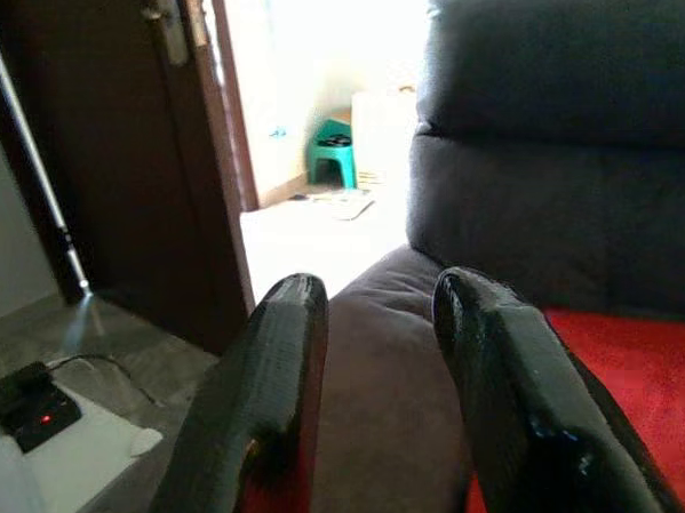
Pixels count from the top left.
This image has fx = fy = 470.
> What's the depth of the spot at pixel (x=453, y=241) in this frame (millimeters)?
642 mm
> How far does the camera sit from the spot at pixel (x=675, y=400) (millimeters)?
392 mm
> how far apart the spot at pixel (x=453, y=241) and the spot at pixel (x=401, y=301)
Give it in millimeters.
133 mm
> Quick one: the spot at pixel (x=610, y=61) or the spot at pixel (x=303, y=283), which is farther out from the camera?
The spot at pixel (x=610, y=61)
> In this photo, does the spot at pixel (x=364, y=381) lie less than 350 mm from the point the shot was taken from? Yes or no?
No
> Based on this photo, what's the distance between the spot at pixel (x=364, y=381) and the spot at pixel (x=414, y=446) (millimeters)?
77 mm
